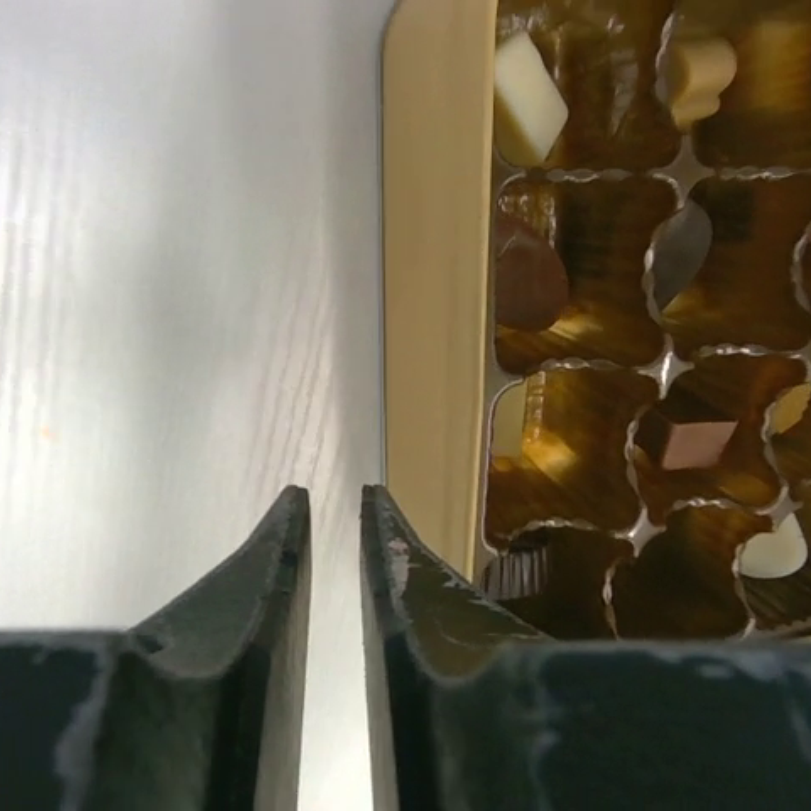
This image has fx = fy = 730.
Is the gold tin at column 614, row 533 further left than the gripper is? No.
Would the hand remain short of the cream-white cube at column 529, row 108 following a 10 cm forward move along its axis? No.
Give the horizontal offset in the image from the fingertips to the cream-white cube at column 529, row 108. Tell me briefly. Estimate: 4.4 cm to the right.
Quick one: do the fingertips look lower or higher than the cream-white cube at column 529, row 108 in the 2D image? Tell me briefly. In the 2D image, the fingertips appear lower than the cream-white cube at column 529, row 108.
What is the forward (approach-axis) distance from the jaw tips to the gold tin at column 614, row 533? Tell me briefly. About 1.6 cm along the axis.
